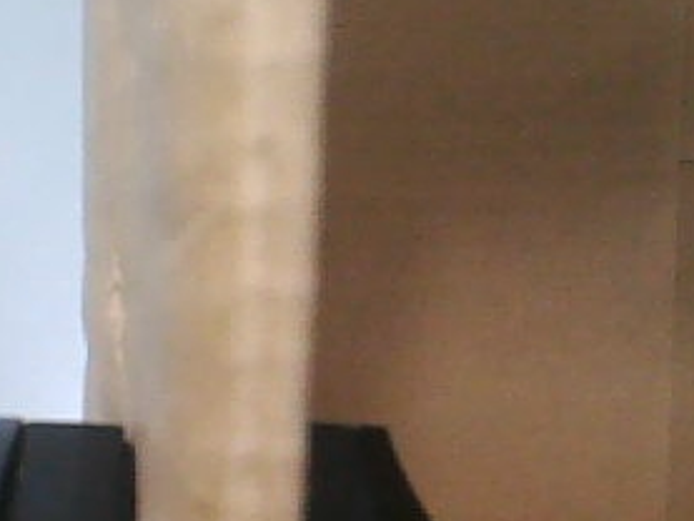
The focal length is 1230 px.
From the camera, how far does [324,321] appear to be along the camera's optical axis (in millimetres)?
335

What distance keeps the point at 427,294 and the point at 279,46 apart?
250mm

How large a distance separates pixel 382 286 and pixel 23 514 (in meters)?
0.238

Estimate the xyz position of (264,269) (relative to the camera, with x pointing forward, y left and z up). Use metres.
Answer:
(0.085, 0.006, -0.001)

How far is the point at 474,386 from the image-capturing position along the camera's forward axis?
0.334 meters

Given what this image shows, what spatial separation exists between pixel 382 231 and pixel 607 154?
0.061 metres

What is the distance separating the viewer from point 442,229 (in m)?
0.330

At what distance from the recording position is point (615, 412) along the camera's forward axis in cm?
34.0

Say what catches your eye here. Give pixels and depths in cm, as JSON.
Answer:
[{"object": "cardboard box", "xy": [517, 201], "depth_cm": 32.9}]

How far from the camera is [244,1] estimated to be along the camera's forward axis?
8.3cm

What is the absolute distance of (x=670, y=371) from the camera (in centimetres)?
34.3

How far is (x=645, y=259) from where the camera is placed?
343mm

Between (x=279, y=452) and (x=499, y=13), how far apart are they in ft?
0.791

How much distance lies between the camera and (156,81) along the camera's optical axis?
8.9 cm

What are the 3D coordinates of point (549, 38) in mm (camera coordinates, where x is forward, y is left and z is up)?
(319, -50, 55)
